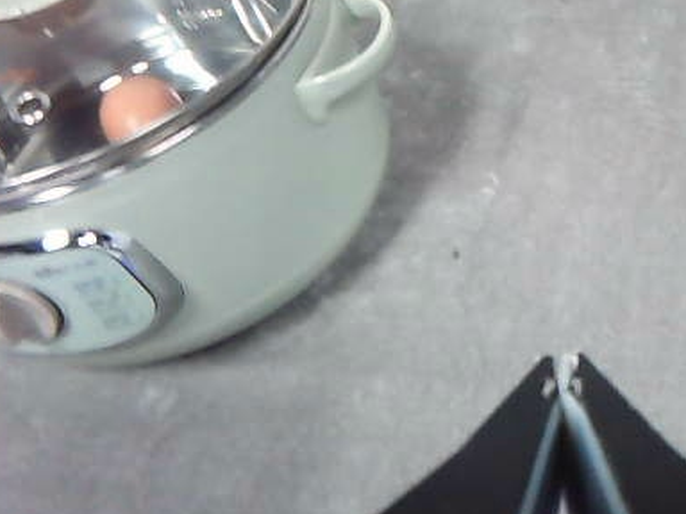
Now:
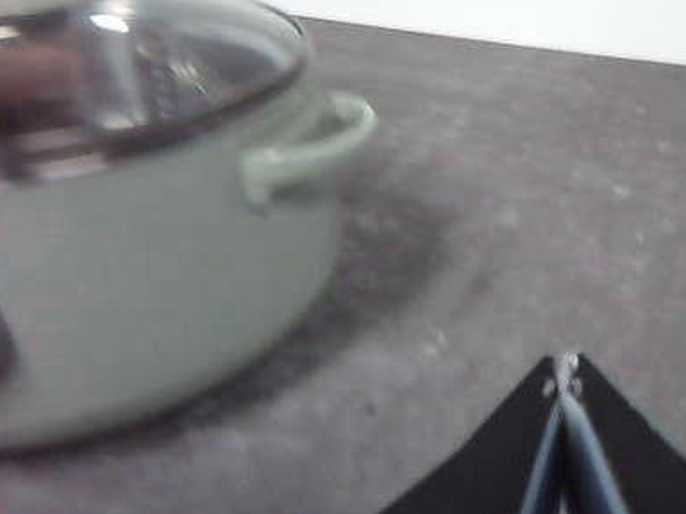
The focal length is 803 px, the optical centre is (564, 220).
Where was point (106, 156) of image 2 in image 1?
[195, 125]
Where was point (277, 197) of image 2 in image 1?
[332, 106]
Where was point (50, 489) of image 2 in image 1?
[235, 369]
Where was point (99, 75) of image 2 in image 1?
[122, 10]
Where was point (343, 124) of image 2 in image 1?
[362, 20]
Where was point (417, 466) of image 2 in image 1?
[505, 292]
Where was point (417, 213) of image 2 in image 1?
[436, 57]
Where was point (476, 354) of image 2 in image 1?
[526, 186]
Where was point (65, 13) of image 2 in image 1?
out of view
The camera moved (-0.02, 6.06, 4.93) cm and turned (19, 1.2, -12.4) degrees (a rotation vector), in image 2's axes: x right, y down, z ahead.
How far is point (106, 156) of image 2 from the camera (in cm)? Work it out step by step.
Same point in image 1: (195, 125)
Lens distortion: small
Corrected for the turn = (195, 125) rotated by (-19, -1.2, 12.4) degrees = (175, 312)
Parallax in y = 312 − 156 = 156 px
Pixels from centre = 312 − 220 = 92 px
Depth = (focal length × move down − pixels from centre × move ahead) ÷ parallax = (803 × 6.06 − 92 × 4.93) ÷ 156 = (4866.18 − 453.56) ÷ 156 = 4412.62 ÷ 156 = 28.3 cm
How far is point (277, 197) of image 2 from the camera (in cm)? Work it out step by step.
Same point in image 1: (332, 106)
Lens distortion: small
Corrected for the turn = (332, 106) rotated by (-19, -1.2, 12.4) degrees = (315, 323)
Parallax in y = 323 − 197 = 126 px
Pixels from centre = 323 − 220 = 103 px
Depth = (focal length × move down − pixels from centre × move ahead) ÷ parallax = (803 × 6.06 − 103 × 4.93) ÷ 126 = (4866.18 − 507.79) ÷ 126 = 4358.39 ÷ 126 = 34.6 cm
